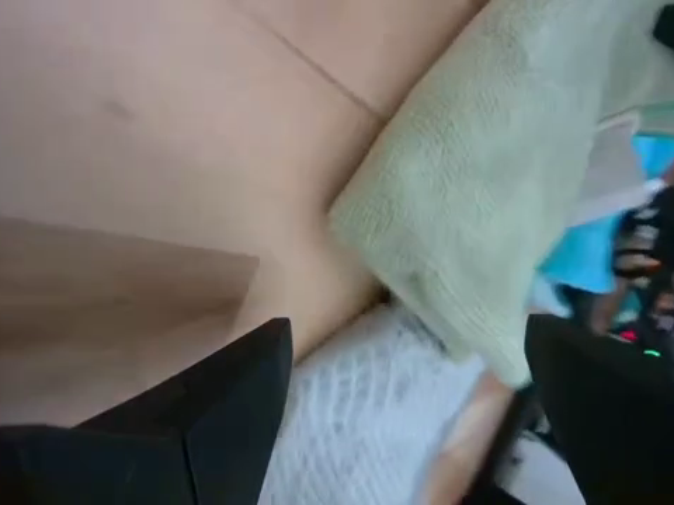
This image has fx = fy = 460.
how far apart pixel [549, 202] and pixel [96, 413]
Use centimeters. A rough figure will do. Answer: Around 15 cm
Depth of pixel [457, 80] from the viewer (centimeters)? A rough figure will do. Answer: Around 12 cm
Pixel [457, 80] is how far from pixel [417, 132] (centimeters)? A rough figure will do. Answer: Around 2 cm
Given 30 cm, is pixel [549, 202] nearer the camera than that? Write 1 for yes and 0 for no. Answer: 1
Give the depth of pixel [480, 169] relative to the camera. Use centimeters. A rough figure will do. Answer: Around 13 cm
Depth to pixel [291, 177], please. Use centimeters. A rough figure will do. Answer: Around 10 cm
